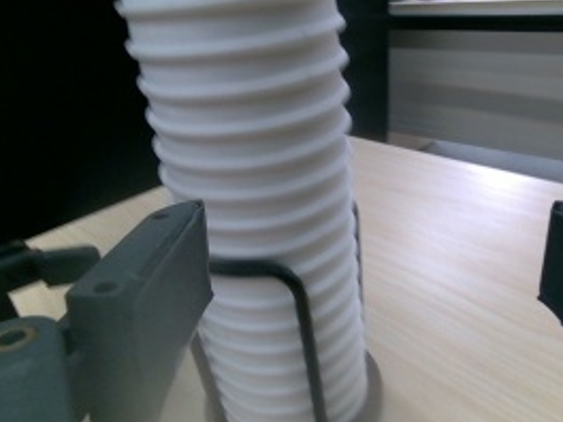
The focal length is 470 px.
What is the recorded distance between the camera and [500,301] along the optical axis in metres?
0.34

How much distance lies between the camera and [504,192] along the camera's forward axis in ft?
1.57

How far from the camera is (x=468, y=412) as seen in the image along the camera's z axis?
0.853 feet

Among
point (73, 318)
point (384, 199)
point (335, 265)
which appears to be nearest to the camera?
point (73, 318)

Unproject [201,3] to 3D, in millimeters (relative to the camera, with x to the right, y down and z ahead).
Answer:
(-26, -67, 152)

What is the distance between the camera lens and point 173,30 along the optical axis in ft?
0.53

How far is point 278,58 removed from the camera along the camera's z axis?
0.16 metres

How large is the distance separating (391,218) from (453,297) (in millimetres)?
135

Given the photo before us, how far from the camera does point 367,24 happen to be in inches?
50.45

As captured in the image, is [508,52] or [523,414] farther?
[508,52]

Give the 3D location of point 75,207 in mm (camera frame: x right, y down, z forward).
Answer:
(-536, -10, 1284)

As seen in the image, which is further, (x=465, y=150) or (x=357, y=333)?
(x=465, y=150)

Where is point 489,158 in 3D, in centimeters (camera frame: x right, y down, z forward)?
(73.0, -18.3, 155.3)

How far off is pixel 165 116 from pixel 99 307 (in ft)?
0.42

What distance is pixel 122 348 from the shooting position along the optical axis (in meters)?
0.07

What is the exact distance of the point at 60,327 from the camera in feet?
0.23

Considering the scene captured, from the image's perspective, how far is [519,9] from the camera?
1.25 meters

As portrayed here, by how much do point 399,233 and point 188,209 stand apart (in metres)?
0.37

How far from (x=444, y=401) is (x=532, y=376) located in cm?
5.9

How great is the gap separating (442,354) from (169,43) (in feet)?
0.83

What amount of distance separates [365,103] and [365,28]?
0.686 ft

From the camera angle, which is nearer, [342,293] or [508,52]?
[342,293]

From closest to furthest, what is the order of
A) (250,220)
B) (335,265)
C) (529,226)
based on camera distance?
(250,220) < (335,265) < (529,226)
